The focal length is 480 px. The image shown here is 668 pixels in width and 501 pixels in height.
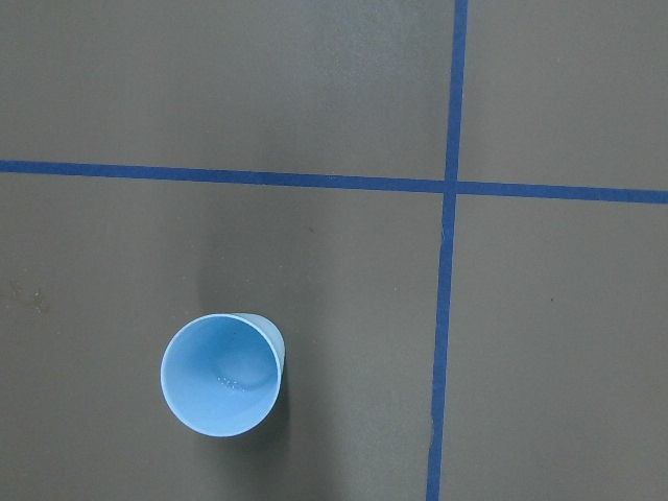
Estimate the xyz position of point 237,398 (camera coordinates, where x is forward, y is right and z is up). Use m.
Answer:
(0.356, -0.071, -0.110)

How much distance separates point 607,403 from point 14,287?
482 millimetres

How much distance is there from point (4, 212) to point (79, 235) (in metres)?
0.067

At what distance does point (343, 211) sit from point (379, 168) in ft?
0.143

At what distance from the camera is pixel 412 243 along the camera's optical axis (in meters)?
0.377

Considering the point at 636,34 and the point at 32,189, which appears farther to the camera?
the point at 32,189

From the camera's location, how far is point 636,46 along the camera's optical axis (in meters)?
0.367

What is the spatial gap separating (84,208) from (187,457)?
0.716ft

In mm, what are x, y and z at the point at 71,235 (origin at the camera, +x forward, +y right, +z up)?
(391, -214, 11)

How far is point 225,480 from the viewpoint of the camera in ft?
1.263

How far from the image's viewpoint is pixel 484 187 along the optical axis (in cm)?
37.4

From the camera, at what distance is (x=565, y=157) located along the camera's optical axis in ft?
1.216

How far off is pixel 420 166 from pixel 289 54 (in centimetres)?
13.6

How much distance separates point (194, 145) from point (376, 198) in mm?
151

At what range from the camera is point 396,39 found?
377 mm

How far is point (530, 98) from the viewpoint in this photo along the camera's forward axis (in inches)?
14.64

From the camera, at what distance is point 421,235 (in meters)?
0.377

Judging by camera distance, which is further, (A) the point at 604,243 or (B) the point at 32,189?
(B) the point at 32,189

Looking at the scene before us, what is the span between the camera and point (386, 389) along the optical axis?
0.378 m

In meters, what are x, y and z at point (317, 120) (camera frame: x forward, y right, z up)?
(0.380, -0.013, 0.101)
